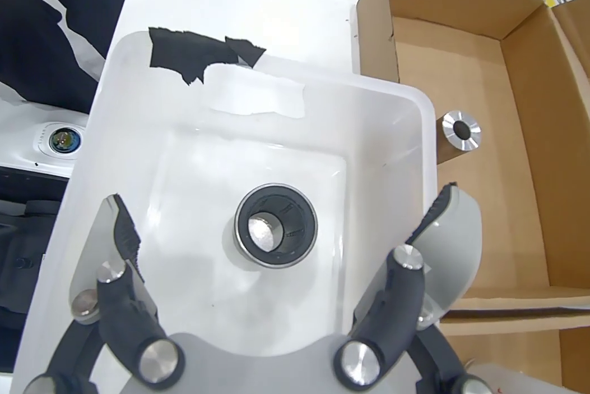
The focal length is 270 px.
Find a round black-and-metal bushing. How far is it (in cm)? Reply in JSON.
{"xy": [296, 222], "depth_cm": 18.0}
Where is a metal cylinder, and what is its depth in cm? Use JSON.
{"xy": [458, 132], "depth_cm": 22.3}
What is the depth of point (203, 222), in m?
0.223
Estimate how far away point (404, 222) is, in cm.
16.6
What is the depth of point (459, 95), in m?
0.293
